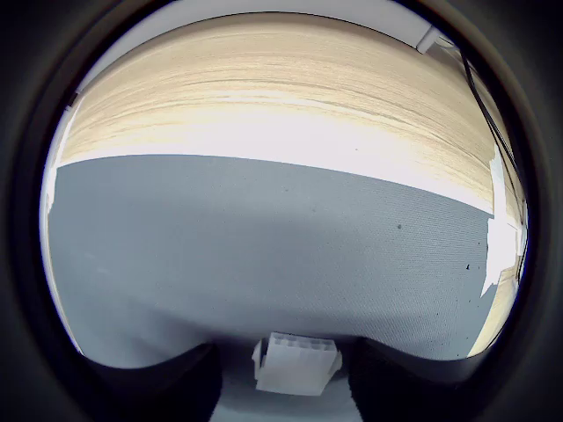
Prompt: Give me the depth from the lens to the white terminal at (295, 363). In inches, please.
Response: Roughly 2.6 in.

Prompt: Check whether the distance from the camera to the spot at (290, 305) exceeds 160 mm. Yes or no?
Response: No.

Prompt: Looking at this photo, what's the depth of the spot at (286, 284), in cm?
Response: Roughly 7.8 cm.

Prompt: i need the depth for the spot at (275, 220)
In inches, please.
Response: Roughly 3.1 in.

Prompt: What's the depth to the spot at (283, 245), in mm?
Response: Roughly 78 mm.

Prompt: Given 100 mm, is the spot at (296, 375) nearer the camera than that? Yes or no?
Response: Yes.

